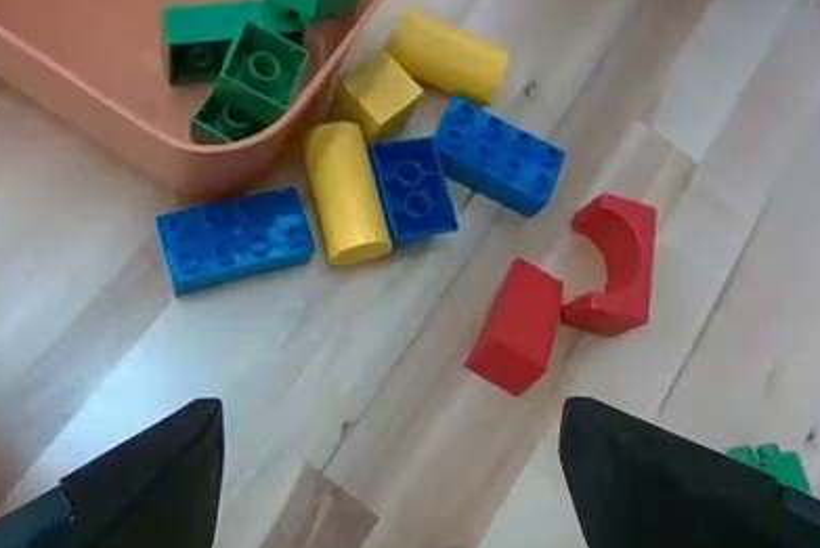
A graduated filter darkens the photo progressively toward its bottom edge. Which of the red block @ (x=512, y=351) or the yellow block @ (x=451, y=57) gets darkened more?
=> the red block
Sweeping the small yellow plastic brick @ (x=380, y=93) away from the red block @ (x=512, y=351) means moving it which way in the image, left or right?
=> left
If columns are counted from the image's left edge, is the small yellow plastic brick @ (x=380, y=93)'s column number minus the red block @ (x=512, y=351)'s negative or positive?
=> negative
